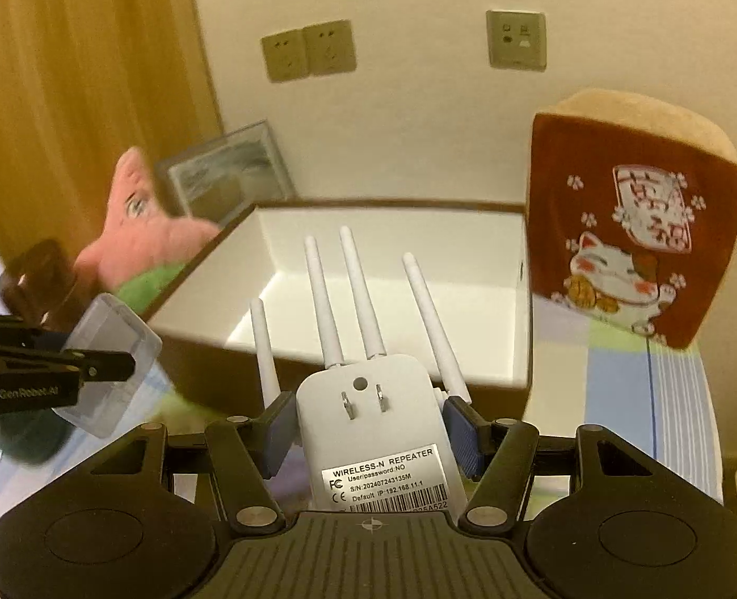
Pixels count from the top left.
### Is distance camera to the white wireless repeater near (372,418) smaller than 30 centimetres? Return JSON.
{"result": true}

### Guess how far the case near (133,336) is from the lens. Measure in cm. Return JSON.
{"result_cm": 22.3}

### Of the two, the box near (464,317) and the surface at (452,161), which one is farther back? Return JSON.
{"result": "surface at (452,161)"}

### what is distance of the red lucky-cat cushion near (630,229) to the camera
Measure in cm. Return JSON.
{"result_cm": 32.5}

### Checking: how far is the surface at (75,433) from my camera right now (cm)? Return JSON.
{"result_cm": 36.9}

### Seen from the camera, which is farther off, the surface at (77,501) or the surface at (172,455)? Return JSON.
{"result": "surface at (172,455)"}

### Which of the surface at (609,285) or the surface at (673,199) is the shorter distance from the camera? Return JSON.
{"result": "surface at (673,199)"}

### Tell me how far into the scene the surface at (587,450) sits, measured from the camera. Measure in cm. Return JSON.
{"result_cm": 7.3}

